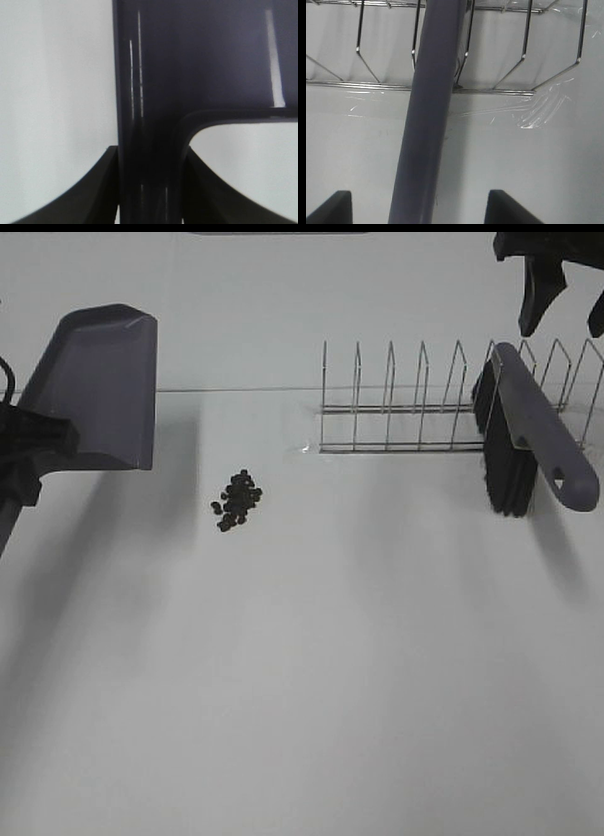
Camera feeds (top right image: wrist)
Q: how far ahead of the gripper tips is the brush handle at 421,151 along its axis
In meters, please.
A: Still 0.087 m.
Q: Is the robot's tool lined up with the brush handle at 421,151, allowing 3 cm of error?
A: yes
